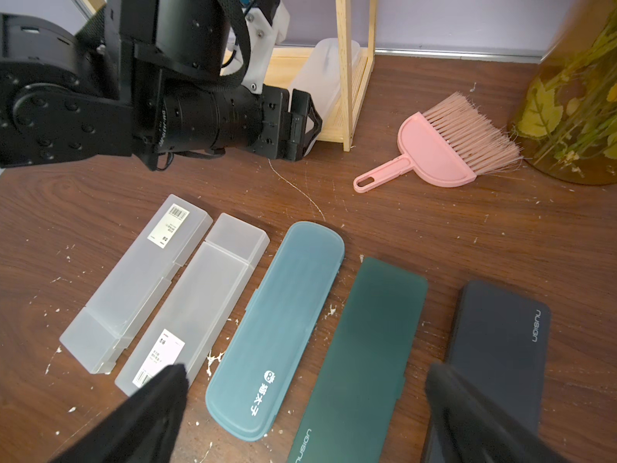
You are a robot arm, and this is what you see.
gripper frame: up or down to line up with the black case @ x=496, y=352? You'd move down.
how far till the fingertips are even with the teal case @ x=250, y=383 Close to 10.9 centimetres.
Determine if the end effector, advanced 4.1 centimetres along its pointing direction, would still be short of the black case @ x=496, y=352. Yes
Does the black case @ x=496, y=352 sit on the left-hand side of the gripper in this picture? No
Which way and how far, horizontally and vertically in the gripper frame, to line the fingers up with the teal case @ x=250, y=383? Shift 4.9 centimetres left and 15.8 centimetres down.
